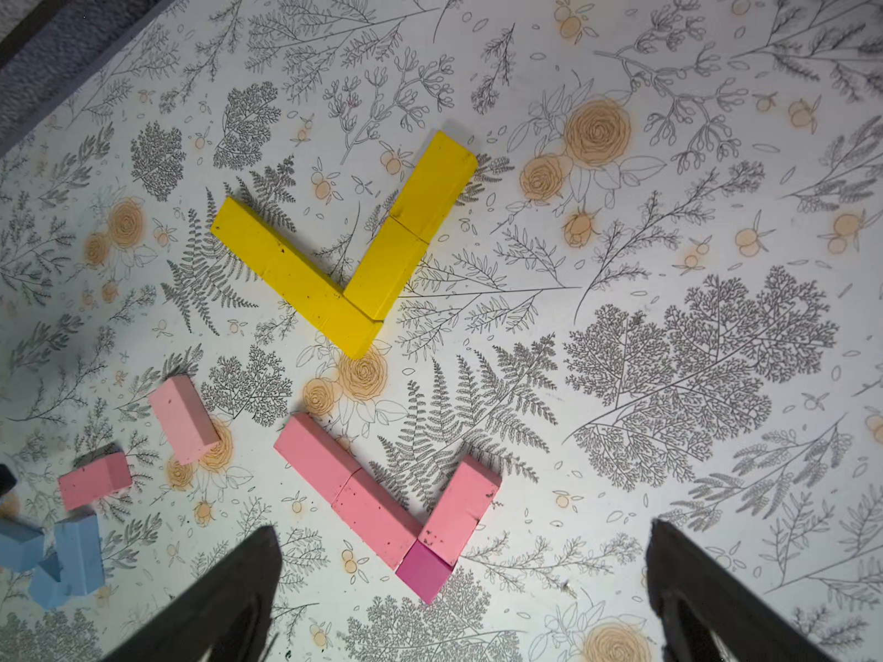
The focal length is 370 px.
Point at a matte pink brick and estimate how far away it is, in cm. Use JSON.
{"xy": [423, 571], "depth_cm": 24.8}
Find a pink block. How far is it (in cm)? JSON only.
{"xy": [180, 412], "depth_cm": 29.6}
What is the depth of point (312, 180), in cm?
28.3
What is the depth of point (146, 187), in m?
0.32
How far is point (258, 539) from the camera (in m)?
0.09
